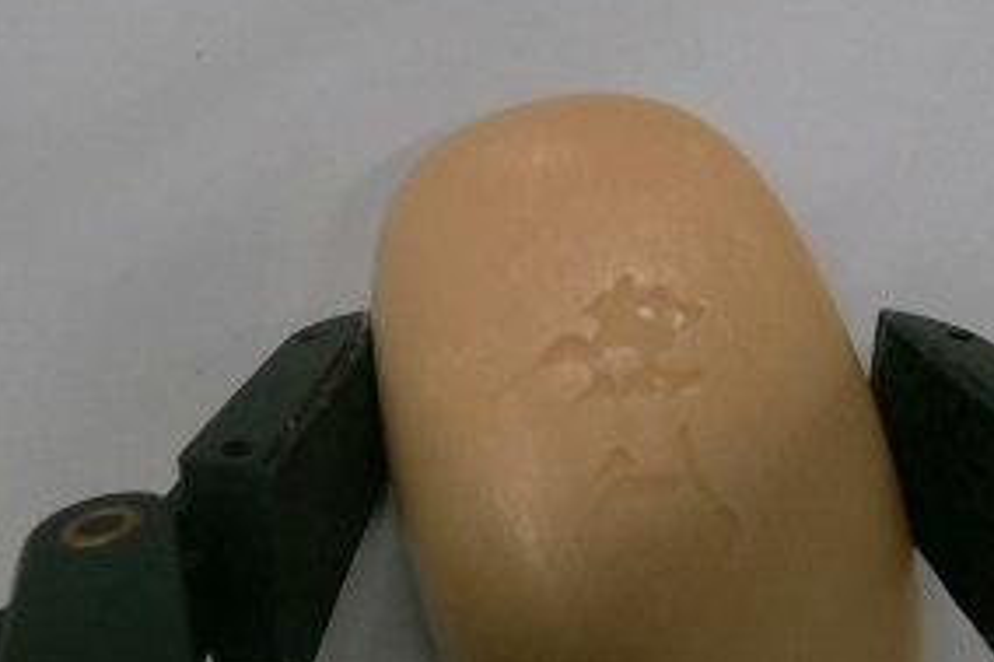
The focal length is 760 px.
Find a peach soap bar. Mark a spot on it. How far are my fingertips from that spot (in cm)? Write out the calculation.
Where the fingertips would meet: pixel (611, 369), depth ≈ 11.4 cm
Peach soap bar: pixel (645, 481), depth ≈ 7.4 cm
Forward = object depth - fingertip depth = 7.4 - 11.4 = -4.0 cm
Right of the fingertips ≈ 0.0 cm
Down from the fingertips ≈ 0.8 cm
Distance = √(forward² + right² + down²) = √((-4.0)² + 0.0² + 0.8²) = 4.1 cm
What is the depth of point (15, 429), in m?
0.105
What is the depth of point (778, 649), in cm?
7.2
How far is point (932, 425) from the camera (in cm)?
8.1
